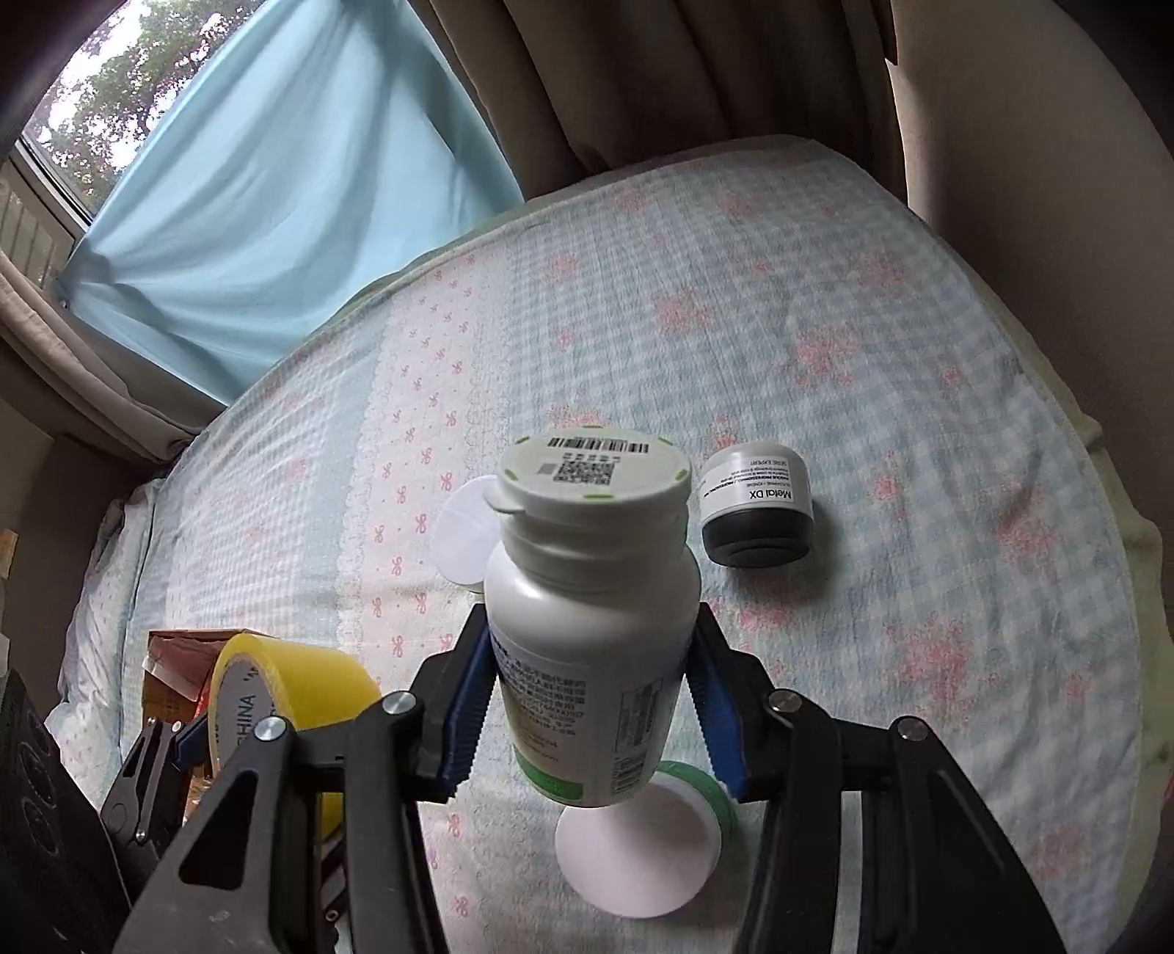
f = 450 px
toward the white round lid @ (646,829), the camera-relative depth direction for the white bottle @ (593,581): farther
The answer for where the white round lid @ (646,829) is vertically in the image relative to the white bottle @ (593,581) is down.
